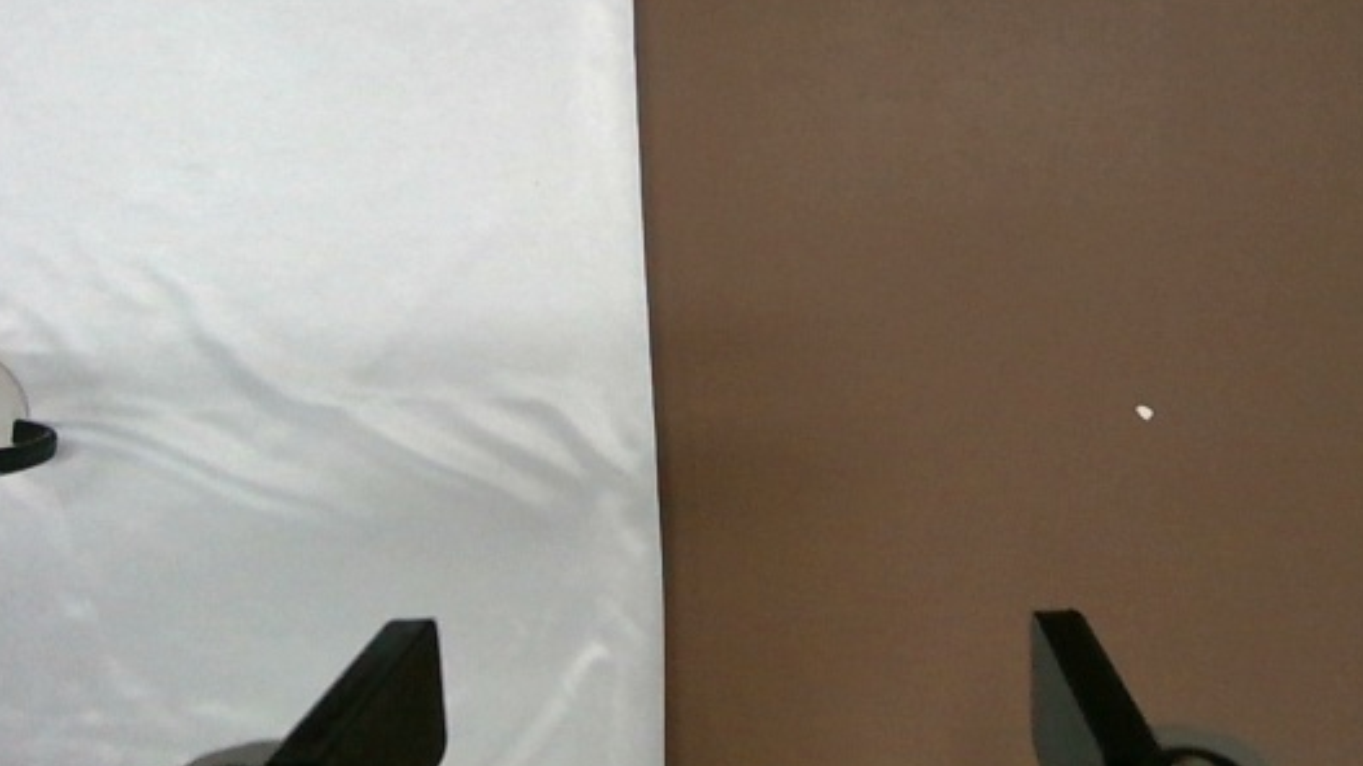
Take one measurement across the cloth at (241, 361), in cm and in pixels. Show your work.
Actual size ~ 40.4 cm
Opposite edges: (1, 361), (647, 361)
Size in the image = 647 - 1 = 646 px
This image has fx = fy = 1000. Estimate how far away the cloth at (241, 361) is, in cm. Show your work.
Distance from the camera = focal length * actual size / size in the image = 1000 * 40.4 / 646 = 62.5 cm
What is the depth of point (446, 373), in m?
0.615
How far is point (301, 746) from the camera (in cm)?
11.4
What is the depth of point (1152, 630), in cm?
62.4
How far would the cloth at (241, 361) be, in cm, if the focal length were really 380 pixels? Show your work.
Distance from the camera = focal length * actual size / size in the image = 380 * 40.4 / 646 = 23.8 cm
